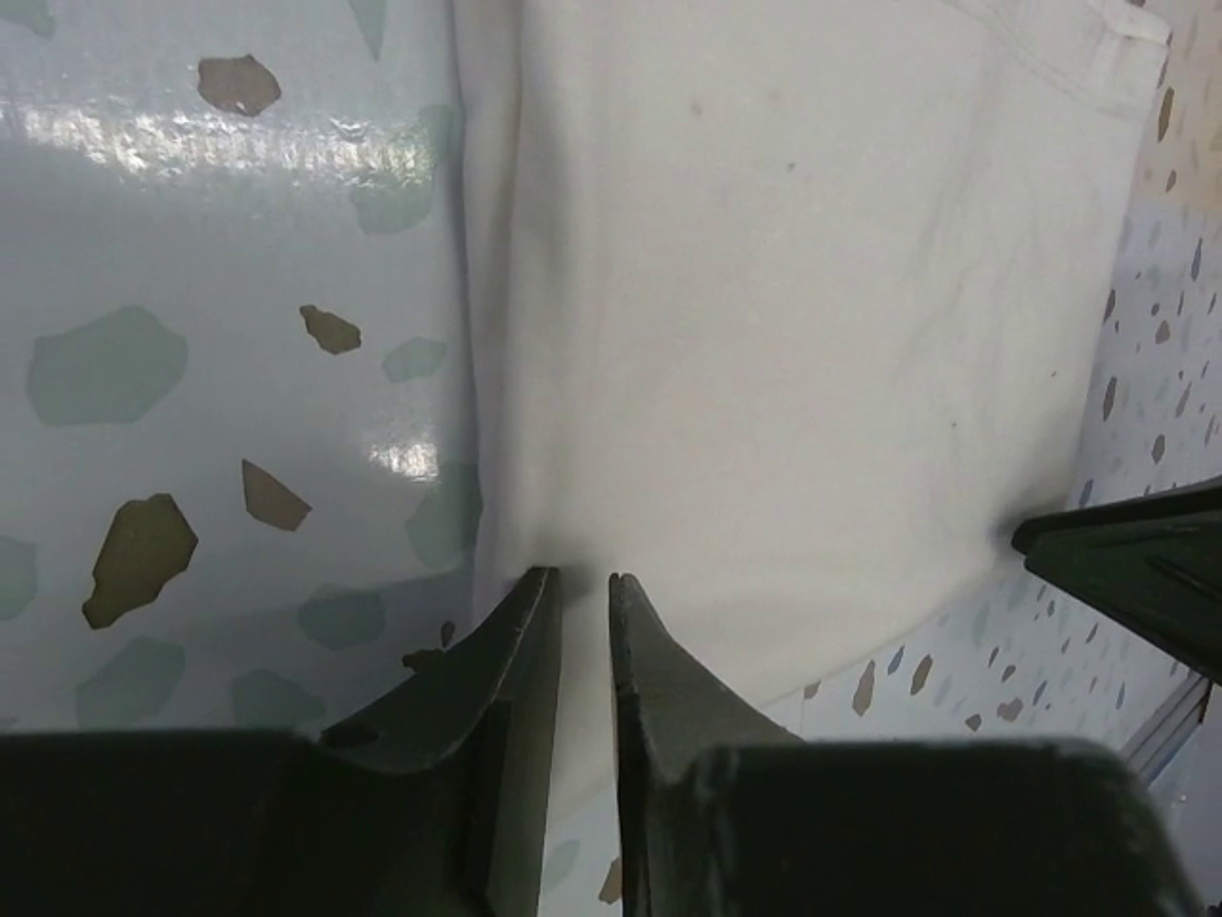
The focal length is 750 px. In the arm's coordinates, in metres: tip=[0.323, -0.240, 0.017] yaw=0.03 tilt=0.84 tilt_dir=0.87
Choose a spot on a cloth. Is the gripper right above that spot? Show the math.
Cloth: pixel (791, 243)
Where the gripper would land: (564, 577)
Error right in the picture ≈ 0.064 m
Error up in the picture ≈ 0.067 m
Picture right, in the arm's axes = (cos(yaw), sin(yaw)) = (cos(0.03), sin(0.03)) = (1.000, 0.030)
Picture up, in the arm's axes = (-sin(yaw), cos(yaw)) = (-0.030, 1.000)
Move = error right × picture right + error up × picture up = 0.064 × (1.000, 0.030) + 0.067 × (-0.030, 1.000) = (0.062, 0.069) m
New position = tip + move = (0.323, -0.240) + (0.062, 0.069) = (0.385, -0.171) m
Distance to move = √(0.062² + 0.069²) = 0.093 m
Lined up (within 0.02 m)? 0.093 ≥ 0.02, so no
